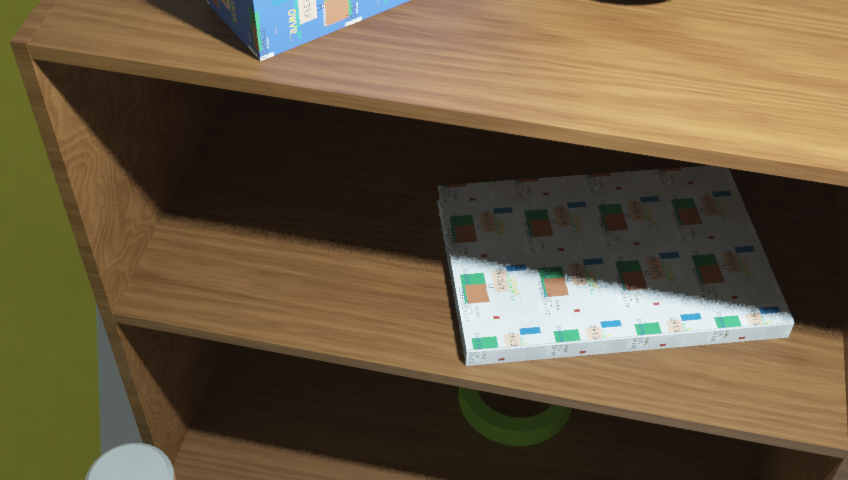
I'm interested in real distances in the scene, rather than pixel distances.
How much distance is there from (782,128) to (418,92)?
185 millimetres

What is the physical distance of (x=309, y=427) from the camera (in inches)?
38.65

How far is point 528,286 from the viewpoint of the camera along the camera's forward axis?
0.77 metres

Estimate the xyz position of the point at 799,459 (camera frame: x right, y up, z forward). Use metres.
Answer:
(0.281, -0.164, 0.829)

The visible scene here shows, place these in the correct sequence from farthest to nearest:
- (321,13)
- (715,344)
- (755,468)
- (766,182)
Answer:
(755,468) → (766,182) → (715,344) → (321,13)

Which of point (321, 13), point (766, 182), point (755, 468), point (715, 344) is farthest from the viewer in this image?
point (755, 468)

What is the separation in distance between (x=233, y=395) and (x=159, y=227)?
23.7cm

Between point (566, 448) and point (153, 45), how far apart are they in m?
0.55

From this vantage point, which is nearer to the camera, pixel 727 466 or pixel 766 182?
pixel 766 182

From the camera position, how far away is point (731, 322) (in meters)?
0.75

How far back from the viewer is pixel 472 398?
976 millimetres

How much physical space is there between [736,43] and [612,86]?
0.08m

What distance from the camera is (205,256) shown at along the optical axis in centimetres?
80.3

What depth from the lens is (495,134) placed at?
2.932ft

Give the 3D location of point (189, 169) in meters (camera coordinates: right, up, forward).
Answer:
(-0.183, 0.055, 0.862)

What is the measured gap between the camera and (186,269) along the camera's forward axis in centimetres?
79.5

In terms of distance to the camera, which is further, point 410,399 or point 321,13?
point 410,399

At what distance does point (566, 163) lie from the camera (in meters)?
0.87

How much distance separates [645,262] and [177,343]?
1.272 feet

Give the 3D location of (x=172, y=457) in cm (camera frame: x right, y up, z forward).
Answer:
(-21.5, -18.6, 94.8)

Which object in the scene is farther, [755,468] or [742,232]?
[755,468]

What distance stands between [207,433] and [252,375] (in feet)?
0.23

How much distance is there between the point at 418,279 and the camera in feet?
2.60
